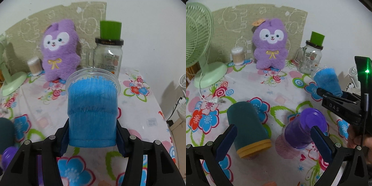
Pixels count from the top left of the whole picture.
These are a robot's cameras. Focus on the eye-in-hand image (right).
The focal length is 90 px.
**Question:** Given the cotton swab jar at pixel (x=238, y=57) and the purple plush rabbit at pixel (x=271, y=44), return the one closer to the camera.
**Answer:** The purple plush rabbit, by the look of it.

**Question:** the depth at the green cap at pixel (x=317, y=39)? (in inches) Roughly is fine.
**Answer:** It's about 10 in away.

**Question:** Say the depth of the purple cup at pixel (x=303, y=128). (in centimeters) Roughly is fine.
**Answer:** Depth: 12 cm.

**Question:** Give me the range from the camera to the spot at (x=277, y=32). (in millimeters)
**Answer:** Approximately 276 mm.

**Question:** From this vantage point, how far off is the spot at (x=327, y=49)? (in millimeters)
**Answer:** Around 441 mm.

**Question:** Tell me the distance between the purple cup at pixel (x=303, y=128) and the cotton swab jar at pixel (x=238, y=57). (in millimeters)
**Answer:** I get 362 mm.

